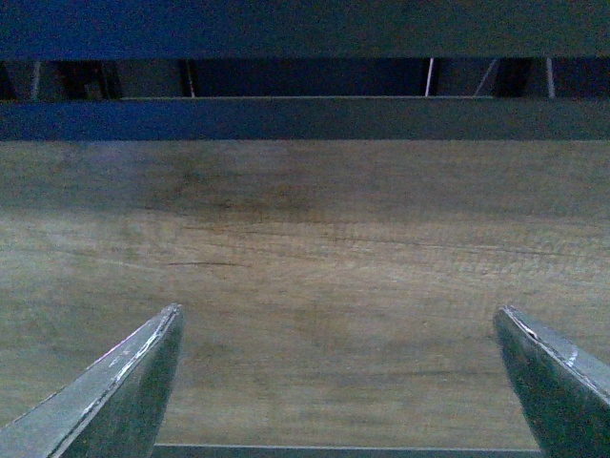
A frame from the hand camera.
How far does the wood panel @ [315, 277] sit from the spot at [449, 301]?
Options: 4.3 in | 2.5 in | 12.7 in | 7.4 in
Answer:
4.3 in
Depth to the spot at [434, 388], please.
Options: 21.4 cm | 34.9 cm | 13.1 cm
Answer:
34.9 cm
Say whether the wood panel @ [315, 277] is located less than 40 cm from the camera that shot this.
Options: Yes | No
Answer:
Yes
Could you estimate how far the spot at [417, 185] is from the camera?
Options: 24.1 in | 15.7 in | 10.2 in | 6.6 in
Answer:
10.2 in
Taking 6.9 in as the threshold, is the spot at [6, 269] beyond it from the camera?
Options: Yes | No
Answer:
Yes
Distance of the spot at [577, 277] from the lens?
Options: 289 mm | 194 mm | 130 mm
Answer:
289 mm
